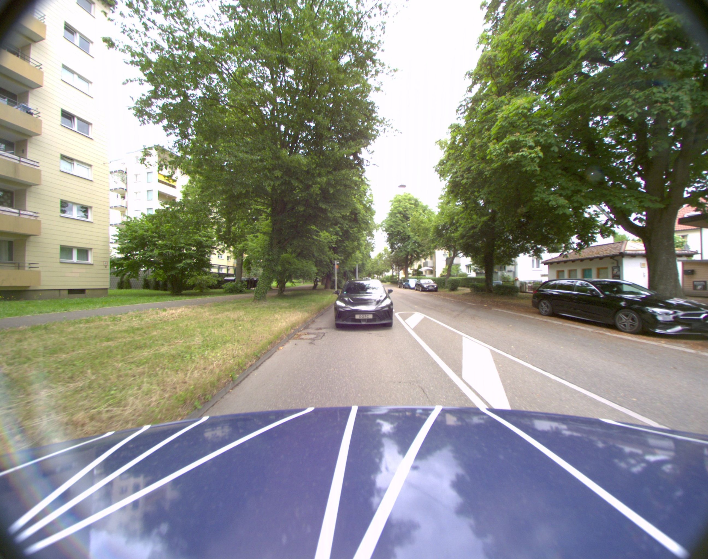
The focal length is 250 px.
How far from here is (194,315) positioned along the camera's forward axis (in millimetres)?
9072

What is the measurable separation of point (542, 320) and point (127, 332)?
12.7 metres

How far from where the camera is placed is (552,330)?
24.5ft

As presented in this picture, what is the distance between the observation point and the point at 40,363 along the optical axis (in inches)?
151

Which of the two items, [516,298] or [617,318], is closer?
[617,318]

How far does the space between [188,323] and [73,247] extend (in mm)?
14345

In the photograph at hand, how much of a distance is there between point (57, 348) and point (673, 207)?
16.3m

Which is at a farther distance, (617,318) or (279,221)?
(279,221)

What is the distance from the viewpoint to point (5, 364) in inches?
148

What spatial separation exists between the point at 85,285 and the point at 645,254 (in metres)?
27.5

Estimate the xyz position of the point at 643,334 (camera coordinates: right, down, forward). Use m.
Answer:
(7.12, 1.29, 6.15)

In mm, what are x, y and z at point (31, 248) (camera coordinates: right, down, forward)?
(-17089, -1767, 13113)

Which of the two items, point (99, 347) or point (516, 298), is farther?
point (516, 298)

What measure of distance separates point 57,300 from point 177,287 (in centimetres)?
591

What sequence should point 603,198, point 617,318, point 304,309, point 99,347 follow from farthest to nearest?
point 304,309 > point 603,198 > point 617,318 > point 99,347

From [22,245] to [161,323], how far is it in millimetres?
13293

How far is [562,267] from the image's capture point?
69.1 feet

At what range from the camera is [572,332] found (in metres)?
7.29

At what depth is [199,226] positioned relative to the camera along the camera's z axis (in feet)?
38.5

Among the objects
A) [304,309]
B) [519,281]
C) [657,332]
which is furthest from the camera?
[519,281]

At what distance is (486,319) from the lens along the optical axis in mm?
9426

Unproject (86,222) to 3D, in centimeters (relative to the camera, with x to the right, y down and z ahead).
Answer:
(-1669, -373, 1546)

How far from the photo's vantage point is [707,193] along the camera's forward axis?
8.56 metres
